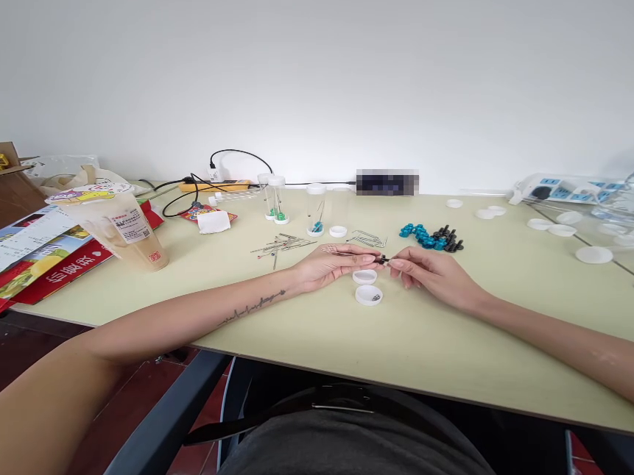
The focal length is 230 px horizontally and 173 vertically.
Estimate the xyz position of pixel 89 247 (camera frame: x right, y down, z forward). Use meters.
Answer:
(-0.415, 0.024, 0.394)

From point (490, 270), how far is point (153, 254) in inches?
20.91

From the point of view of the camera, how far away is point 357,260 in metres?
0.323

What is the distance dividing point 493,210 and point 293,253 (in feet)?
1.557

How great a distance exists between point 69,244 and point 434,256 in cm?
54.7

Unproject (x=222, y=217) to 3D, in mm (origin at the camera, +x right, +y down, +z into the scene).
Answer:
(-219, -61, 522)

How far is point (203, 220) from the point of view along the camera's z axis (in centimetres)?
51.1

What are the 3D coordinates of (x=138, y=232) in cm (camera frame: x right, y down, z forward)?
(-25.5, -0.9, 31.4)

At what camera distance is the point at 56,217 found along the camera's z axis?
0.382 metres

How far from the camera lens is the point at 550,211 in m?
0.580

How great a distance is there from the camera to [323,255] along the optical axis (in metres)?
0.324

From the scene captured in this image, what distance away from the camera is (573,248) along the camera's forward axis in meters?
0.436

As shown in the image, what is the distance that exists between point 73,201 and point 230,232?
9.97 inches

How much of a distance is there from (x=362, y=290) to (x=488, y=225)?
1.214 feet

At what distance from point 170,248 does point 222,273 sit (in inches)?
5.94

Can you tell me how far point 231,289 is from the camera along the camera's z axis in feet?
0.903

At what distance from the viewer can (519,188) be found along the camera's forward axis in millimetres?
612

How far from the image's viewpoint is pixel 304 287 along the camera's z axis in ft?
1.033
